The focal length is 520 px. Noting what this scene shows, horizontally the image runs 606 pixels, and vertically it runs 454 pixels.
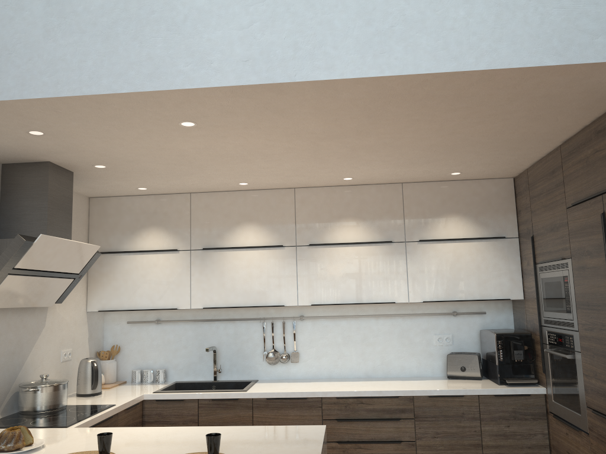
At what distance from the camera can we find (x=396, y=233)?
4122 mm

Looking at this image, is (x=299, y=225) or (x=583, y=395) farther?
(x=299, y=225)

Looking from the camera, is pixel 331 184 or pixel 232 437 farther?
pixel 331 184

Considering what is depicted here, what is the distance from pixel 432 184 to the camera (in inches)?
163

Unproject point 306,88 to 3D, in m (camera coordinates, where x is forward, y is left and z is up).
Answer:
(2.25, -0.02, 0.59)

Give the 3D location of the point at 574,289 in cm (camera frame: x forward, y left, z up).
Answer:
(309, -160, -37)

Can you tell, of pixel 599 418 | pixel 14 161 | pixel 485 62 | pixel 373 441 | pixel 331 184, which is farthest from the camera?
pixel 331 184

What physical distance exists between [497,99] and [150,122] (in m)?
1.67

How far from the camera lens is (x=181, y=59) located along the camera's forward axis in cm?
223

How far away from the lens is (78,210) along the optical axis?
4196 mm

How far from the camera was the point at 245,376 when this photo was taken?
14.4 ft

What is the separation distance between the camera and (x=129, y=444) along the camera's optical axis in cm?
249

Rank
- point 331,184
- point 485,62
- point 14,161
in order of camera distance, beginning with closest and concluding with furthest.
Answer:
point 485,62, point 14,161, point 331,184

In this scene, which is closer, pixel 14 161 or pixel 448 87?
pixel 448 87

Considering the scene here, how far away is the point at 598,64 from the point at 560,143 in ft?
3.86

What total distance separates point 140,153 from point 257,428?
5.62ft

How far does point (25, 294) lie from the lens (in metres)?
3.24

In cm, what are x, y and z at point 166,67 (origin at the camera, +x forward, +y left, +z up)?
(223, 58, 68)

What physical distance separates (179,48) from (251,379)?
2.96 meters

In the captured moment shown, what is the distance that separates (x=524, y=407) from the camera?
3623 millimetres

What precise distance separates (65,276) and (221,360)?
1497mm

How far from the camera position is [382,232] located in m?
4.13

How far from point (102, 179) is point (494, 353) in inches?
123
